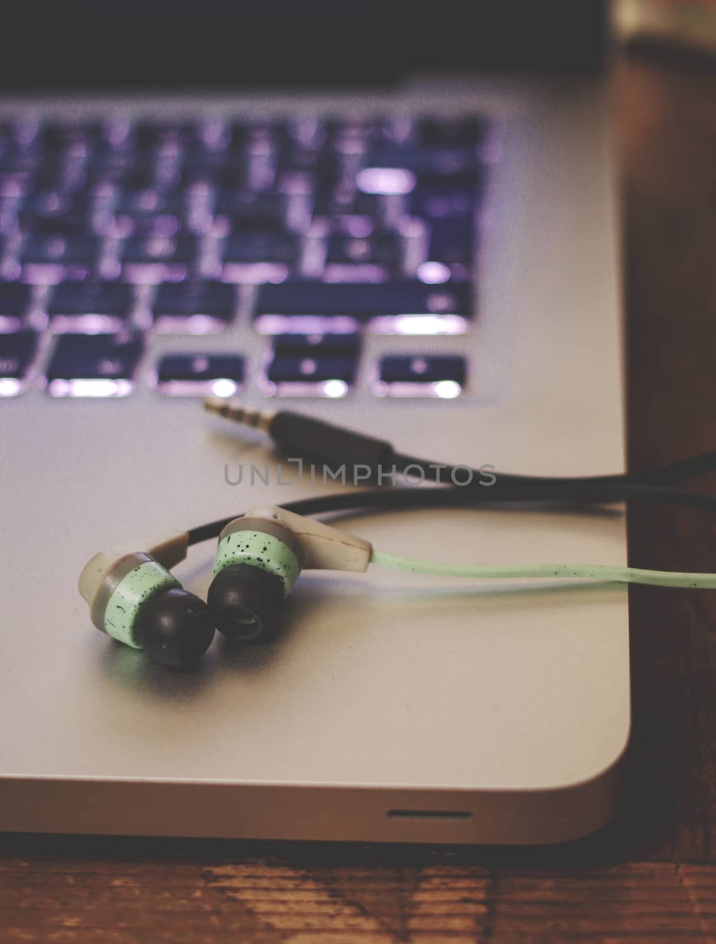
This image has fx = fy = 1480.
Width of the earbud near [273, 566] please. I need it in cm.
Best guess: 1.4 centimeters.
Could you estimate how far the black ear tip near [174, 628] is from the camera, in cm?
About 21.9 centimeters from the camera.
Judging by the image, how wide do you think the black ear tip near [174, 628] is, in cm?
That'd be about 1.2 centimeters.
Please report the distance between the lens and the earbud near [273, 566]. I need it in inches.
9.0 inches or so.
